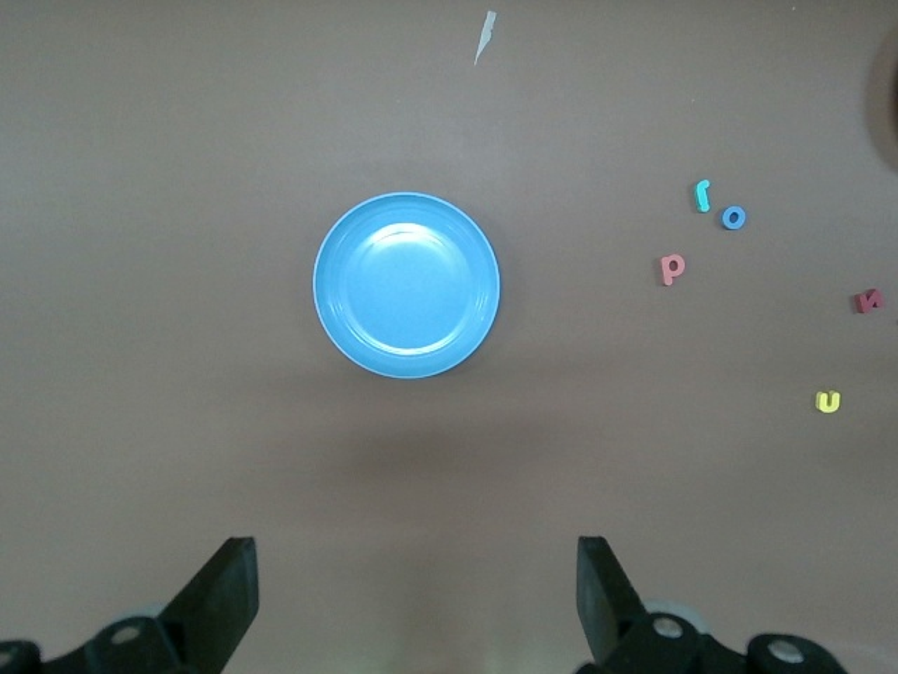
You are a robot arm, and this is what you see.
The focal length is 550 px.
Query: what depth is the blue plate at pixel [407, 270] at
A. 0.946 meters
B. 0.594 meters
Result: B.
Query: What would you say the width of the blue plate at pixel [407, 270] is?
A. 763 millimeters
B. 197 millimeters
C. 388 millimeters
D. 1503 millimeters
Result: B.
